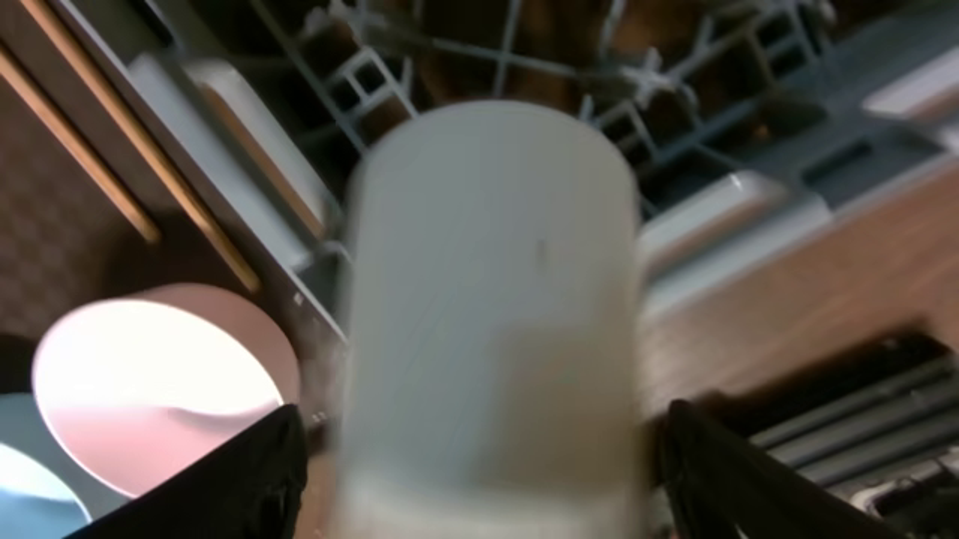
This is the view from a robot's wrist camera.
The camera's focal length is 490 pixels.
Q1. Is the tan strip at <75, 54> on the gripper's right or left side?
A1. Left

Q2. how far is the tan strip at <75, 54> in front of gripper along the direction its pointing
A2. 156 millimeters

